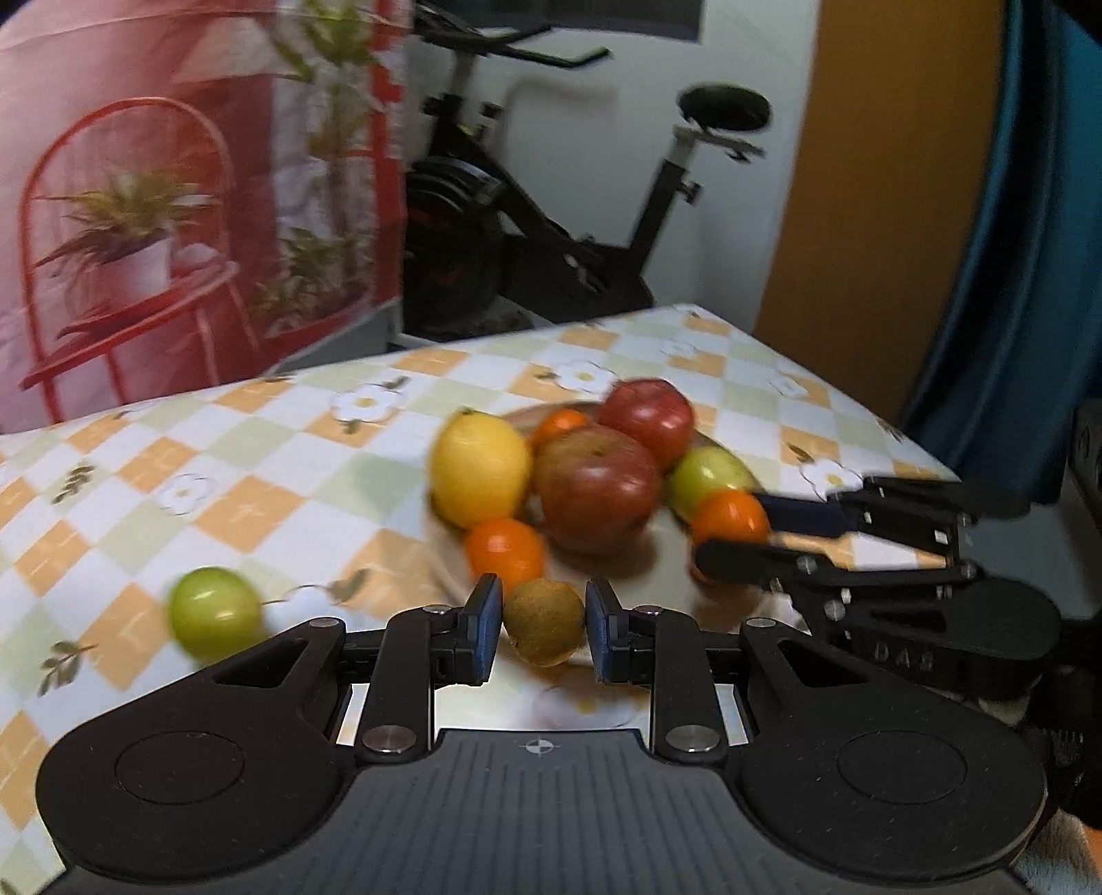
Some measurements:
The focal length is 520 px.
[request] If the exercise bike at (461, 253) and the yellow fruit at (480, 464) swapped places, would the exercise bike at (461, 253) end up farther from the camera than it is now?
[reply] no
[request] Ranking the objects by how close they appear to the image's bottom edge, closest first, does the yellow fruit at (480, 464) rank above the exercise bike at (461, 253)?
[reply] yes
